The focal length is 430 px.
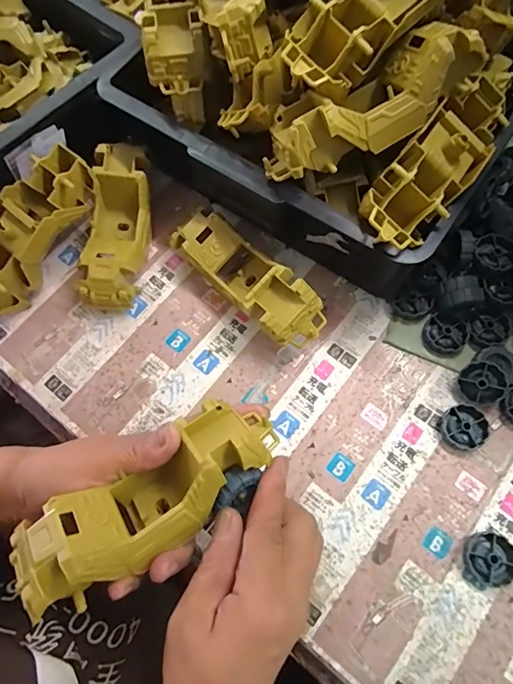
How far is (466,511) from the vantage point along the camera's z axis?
36.2 cm

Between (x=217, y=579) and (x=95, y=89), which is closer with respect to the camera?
(x=217, y=579)

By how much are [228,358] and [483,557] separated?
268mm

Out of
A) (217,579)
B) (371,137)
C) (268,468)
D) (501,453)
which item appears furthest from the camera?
(501,453)

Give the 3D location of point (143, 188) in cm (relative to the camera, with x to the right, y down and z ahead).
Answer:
(-11.1, -15.0, 42.4)

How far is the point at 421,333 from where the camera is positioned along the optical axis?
41.1 cm

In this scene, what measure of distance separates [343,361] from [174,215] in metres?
0.240

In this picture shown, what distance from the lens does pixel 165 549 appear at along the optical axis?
26.7cm

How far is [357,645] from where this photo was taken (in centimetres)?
33.2

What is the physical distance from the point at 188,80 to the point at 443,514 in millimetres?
423

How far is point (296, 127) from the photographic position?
31.4 cm

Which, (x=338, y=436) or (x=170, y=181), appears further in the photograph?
(x=170, y=181)

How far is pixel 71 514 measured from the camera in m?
0.256

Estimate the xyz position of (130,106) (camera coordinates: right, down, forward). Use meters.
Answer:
(-0.112, -0.209, 0.386)

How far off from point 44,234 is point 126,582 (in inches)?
11.64

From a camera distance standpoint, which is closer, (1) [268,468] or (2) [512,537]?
(1) [268,468]

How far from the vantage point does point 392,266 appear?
0.383 meters

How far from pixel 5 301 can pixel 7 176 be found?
4.63 inches

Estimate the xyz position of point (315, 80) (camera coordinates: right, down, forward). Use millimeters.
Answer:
(41, -185, 307)

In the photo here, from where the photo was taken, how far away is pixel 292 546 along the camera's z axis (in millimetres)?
264

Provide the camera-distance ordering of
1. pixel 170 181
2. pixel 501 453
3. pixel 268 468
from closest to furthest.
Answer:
pixel 268 468 → pixel 501 453 → pixel 170 181

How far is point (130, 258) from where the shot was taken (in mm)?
406

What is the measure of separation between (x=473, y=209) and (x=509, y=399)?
185 millimetres
